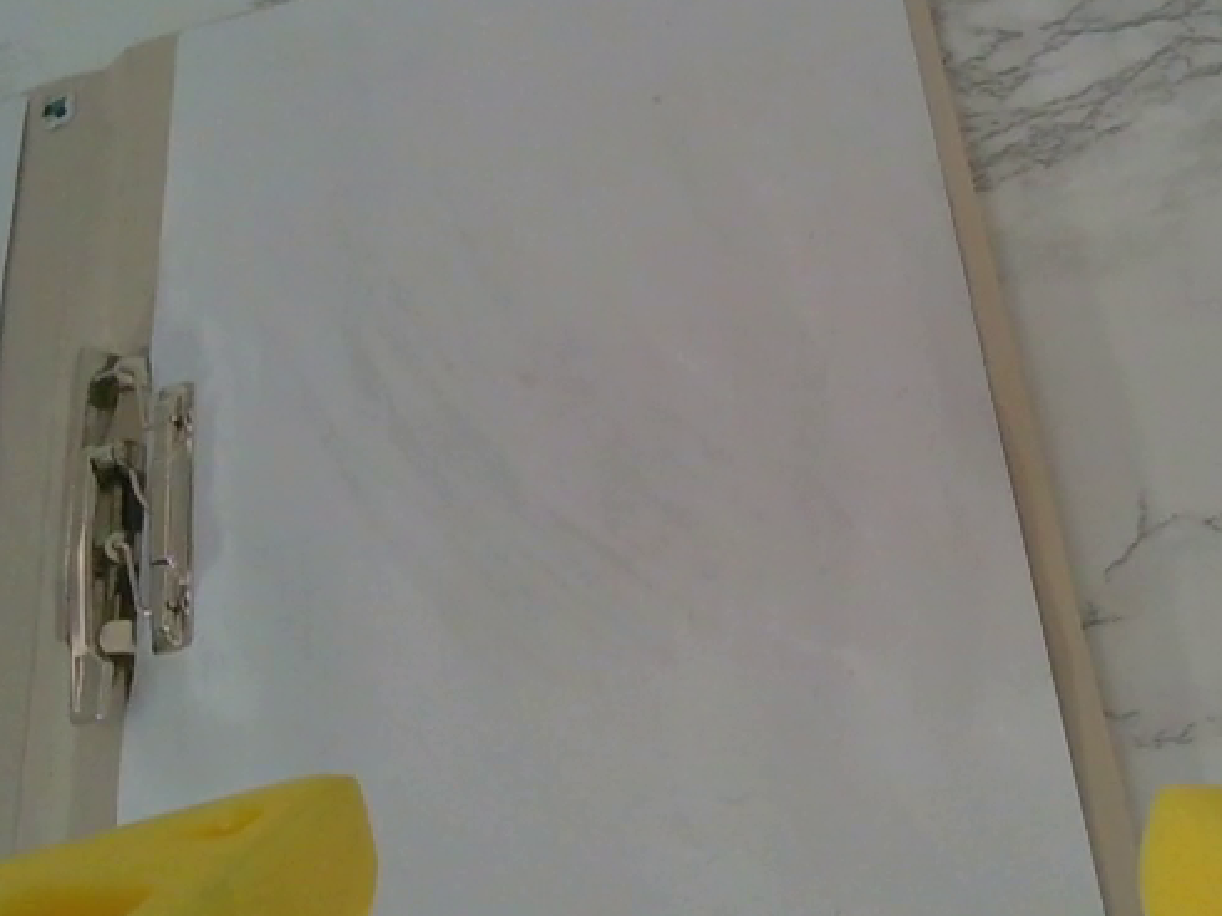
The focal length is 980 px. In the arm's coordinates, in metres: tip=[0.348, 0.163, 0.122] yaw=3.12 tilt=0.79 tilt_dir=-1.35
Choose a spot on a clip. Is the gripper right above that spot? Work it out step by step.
Clip: at (125, 533)
Going straight down, the gripper lands at: (890, 812)
Error right in the image ~ -0.191 m
Error up in the image ~ 0.065 m
Image right, in the arm's axes = (cos(yaw), sin(yaw)) = (cos(3.12), sin(3.12)) = (-1.000, 0.022)
Image up, in the arm's axes = (-sin(yaw), cos(yaw)) = (-0.022, -1.000)
Move = error right * image right + error up * image up = -0.191 * (-1.000, 0.022) + 0.065 * (-0.022, -1.000) = (0.190, -0.069) m
Target = tip + move = (0.348, 0.163) + (0.190, -0.069) = (0.538, 0.094) m
Length of the move = sqrt(0.190**2 + (-0.069)**2) = 0.202 m
Lined up (within 0.02 m)? 0.202 >= 0.02, so no
